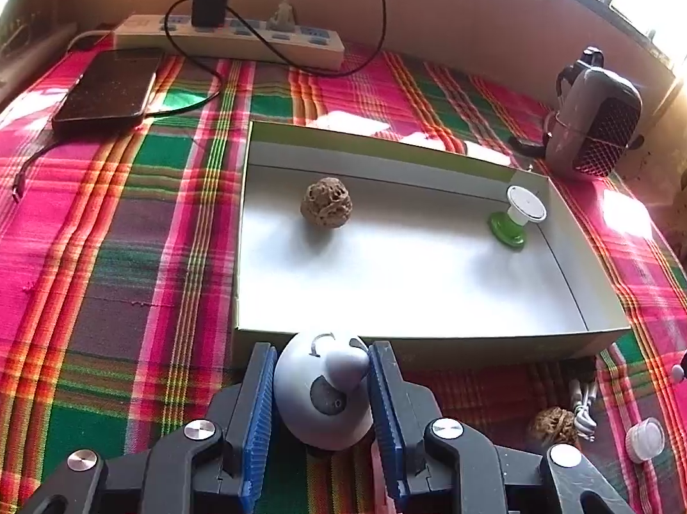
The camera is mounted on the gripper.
For which would a laser rangefinder at the camera measure a longer light flight time: the round white toy or the power strip?
a: the power strip
b: the round white toy
Answer:
a
If the only one of the power strip and the round white toy left unmoved is the one nearest the lens, is the round white toy left unmoved?
a: no
b: yes
Answer:
b
